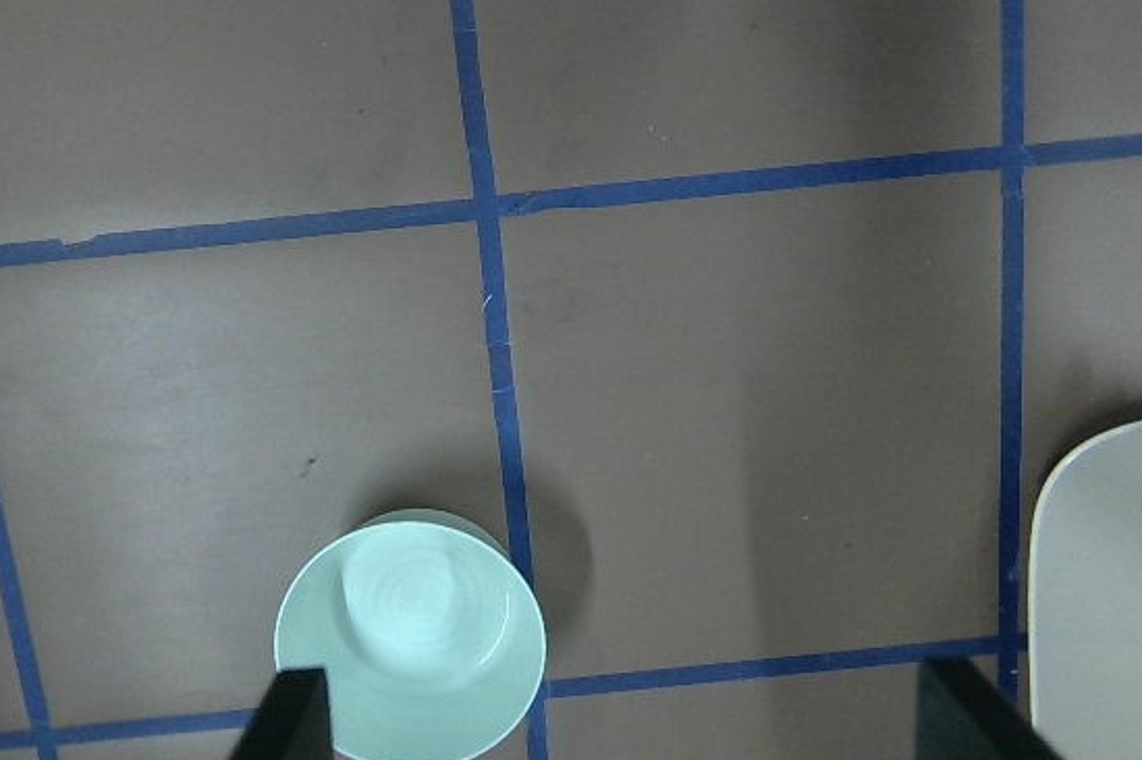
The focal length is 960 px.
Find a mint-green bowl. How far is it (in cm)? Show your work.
Pixel: (414, 611)
Edge pixels: (339, 537), (489, 747)
Size in the image = √((489 − 339)² + (747 − 537)²) = 258 px
Actual size ≈ 11.7 cm
Distance from the camera = focal length × actual size / size in the image = 960 × 11.7 / 258 = 43.5 cm
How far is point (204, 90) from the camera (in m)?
0.417
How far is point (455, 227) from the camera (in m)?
0.431
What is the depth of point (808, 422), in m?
0.453
